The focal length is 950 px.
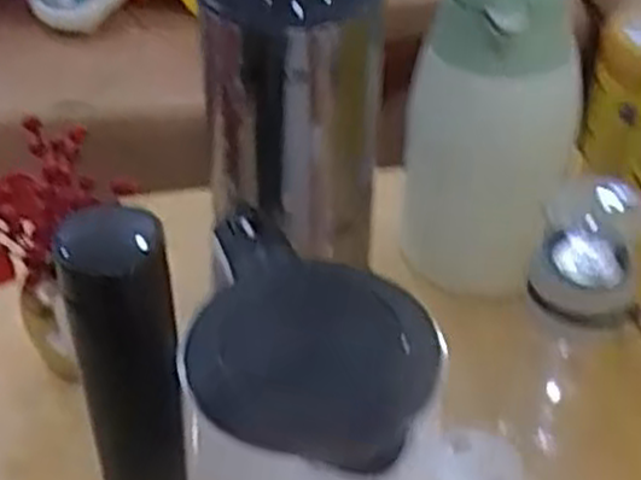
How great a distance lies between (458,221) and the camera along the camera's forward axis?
1.02m

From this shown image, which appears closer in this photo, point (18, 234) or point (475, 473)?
point (475, 473)

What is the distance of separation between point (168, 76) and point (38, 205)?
0.52m

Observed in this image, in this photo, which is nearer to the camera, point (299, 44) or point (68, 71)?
point (299, 44)

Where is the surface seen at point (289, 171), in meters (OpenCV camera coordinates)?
(-0.023, -0.050, 0.696)

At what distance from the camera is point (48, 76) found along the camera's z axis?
1320mm

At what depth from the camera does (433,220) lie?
1052 mm

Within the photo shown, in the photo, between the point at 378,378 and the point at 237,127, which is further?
the point at 237,127

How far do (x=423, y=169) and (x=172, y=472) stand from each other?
0.48 metres

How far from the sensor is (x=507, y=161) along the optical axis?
34.82 inches

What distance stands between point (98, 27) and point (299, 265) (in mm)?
953

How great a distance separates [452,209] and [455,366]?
0.27 m

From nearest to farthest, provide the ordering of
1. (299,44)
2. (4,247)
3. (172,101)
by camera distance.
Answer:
1. (299,44)
2. (4,247)
3. (172,101)

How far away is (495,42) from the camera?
0.69 meters

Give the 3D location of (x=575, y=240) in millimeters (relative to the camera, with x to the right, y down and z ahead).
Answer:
(149, 0, 560)

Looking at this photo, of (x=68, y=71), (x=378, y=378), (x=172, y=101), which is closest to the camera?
(x=378, y=378)

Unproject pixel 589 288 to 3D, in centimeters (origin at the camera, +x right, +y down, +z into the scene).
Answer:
(16.1, 2.9, 57.3)

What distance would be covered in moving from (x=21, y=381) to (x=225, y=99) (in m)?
0.31

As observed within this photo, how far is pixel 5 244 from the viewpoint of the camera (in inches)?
26.76

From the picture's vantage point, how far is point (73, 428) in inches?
31.43

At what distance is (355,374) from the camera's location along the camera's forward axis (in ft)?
1.51

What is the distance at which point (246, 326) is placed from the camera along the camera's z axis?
0.48m

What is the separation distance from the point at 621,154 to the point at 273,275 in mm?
501
